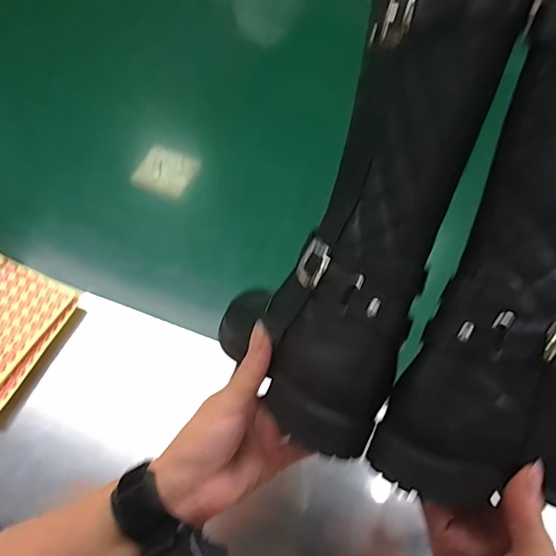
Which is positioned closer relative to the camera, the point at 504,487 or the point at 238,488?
the point at 504,487

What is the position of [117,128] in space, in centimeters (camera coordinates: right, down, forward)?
(-43.5, -39.0, 134.8)

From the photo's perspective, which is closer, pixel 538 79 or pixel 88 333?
pixel 538 79

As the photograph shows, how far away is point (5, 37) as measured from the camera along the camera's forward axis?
1.054 m

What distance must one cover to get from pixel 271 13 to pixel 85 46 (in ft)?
1.600

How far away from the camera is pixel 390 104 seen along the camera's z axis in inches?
11.33

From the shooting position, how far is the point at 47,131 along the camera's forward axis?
1.244m

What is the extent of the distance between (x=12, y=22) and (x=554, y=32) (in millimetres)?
1133

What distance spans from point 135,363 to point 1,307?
15.6 centimetres

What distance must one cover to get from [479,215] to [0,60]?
3.758 feet

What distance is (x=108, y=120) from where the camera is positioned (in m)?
1.326

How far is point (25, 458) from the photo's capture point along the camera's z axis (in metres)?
0.424

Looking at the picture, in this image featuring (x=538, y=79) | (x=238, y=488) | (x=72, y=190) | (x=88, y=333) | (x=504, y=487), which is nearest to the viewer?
(x=538, y=79)

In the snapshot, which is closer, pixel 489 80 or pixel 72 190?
pixel 489 80

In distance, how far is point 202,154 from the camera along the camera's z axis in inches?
58.01

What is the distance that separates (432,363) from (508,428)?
0.177 feet

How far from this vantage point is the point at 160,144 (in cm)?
140.7

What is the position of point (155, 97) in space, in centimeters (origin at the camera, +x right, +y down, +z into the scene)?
(-33.1, -46.9, 135.6)

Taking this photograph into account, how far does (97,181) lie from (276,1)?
66.1 cm

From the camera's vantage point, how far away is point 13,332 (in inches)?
18.76

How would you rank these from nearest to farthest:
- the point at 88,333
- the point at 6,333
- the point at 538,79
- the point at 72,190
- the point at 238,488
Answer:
1. the point at 538,79
2. the point at 238,488
3. the point at 6,333
4. the point at 88,333
5. the point at 72,190

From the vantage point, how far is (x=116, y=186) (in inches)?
55.61

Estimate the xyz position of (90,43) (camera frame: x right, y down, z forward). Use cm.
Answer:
(-44.5, -54.1, 120.5)
